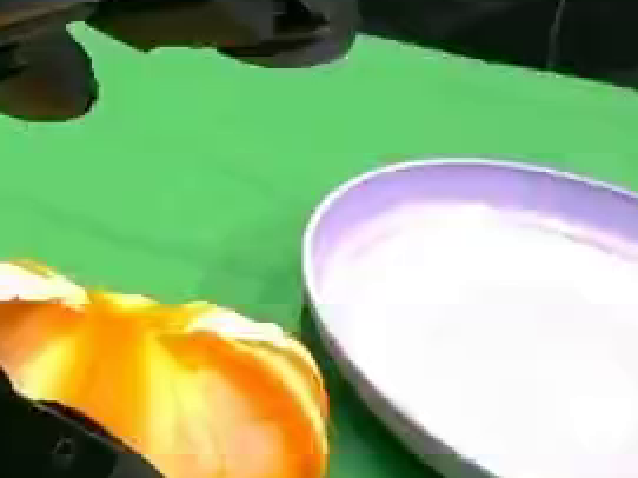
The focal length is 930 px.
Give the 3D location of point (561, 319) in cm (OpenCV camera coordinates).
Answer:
(8.4, 2.8, 34.4)

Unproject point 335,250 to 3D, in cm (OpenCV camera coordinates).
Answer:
(0.5, 0.4, 32.6)

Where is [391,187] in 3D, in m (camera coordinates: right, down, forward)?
(0.026, -0.020, 0.356)

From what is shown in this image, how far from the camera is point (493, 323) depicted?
1.081 feet

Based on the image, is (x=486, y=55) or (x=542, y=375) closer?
(x=542, y=375)

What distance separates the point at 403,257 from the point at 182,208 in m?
0.084

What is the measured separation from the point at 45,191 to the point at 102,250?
4.3 centimetres

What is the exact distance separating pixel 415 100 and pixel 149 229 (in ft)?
0.716

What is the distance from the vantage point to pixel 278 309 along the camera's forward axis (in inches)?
12.19

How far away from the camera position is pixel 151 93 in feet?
1.449

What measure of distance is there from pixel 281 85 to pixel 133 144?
11.8 centimetres

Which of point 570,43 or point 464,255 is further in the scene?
point 570,43

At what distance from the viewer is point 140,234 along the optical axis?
33.1cm

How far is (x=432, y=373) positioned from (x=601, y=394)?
0.184 ft

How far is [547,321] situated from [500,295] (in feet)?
0.060

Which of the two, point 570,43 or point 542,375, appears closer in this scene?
point 542,375

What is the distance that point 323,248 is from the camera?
0.318m

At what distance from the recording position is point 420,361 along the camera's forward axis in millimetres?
299

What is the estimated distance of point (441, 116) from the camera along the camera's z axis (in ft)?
1.621

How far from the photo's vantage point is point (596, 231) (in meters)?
0.386

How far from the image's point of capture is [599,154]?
0.497 meters
